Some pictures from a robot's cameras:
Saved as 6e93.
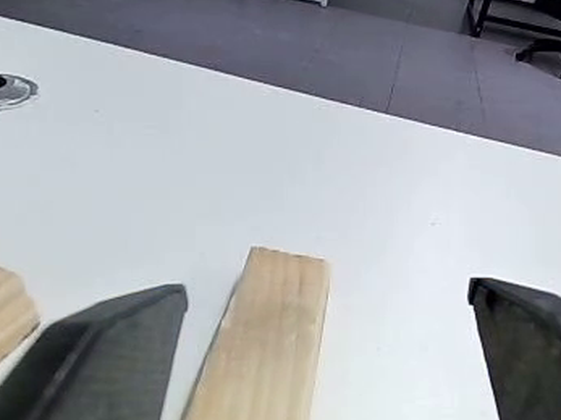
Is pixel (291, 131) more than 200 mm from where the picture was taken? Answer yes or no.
yes
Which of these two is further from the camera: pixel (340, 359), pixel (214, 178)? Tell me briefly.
The more distant is pixel (214, 178).
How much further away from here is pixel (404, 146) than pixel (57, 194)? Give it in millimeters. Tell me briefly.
Something like 69 mm.
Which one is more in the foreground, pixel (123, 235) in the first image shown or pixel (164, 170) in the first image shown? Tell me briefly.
The nearer one is pixel (123, 235) in the first image shown.
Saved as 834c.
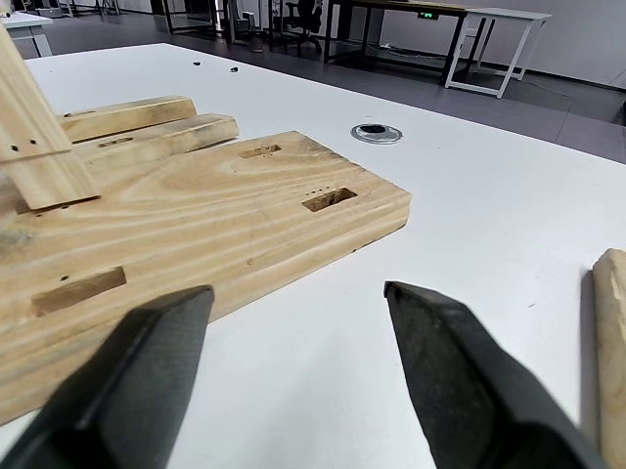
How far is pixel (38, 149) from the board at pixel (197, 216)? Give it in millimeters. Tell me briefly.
Around 86 mm, point to point.
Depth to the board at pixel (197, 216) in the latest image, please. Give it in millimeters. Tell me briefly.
That's 174 mm.
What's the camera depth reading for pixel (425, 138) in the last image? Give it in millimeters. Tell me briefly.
Estimated at 318 mm.
